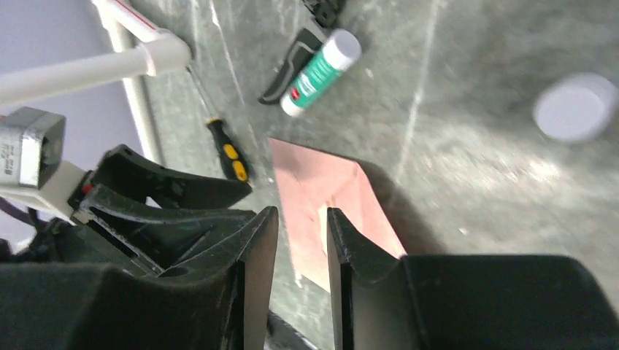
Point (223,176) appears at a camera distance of 43.3 centimeters.
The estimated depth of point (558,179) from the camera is 13.8 centimeters.
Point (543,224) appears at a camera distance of 15.1 centimeters.
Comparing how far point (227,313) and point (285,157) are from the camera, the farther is point (285,157).
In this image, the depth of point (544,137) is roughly 13.5 centimeters.
